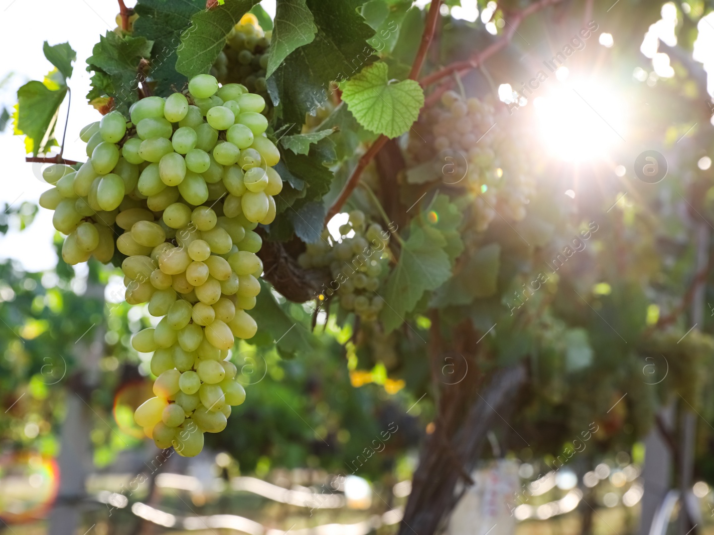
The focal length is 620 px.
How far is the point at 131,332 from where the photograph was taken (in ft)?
12.1

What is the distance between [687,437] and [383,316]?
243 centimetres

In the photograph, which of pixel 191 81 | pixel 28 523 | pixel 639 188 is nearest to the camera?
pixel 191 81

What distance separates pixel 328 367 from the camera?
488 cm

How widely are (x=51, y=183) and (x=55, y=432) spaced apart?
16.1ft

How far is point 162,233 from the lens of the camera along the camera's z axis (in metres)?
0.53

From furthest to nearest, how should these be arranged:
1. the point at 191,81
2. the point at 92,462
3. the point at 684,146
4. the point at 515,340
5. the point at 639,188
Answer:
the point at 92,462 > the point at 684,146 > the point at 639,188 > the point at 515,340 > the point at 191,81

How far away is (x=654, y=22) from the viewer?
1624 millimetres

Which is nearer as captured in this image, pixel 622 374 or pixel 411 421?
pixel 622 374

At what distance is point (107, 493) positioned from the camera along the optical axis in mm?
3504

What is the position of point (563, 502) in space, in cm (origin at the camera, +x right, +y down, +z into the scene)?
(115, 131, 348)

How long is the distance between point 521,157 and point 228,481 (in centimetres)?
477

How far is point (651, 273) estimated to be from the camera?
247 centimetres

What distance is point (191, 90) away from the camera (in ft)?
1.73

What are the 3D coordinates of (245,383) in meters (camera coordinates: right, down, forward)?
(-0.73, 0.76, 4.04)

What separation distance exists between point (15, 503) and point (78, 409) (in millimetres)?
7456

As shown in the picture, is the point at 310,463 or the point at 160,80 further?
the point at 310,463

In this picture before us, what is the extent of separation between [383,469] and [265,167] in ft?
18.2

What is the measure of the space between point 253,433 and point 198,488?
151 inches

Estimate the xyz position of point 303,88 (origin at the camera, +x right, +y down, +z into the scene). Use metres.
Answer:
(-0.05, -0.18, 0.63)

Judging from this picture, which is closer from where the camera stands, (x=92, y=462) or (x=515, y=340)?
(x=515, y=340)

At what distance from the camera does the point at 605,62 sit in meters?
1.75

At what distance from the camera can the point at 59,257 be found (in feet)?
9.59
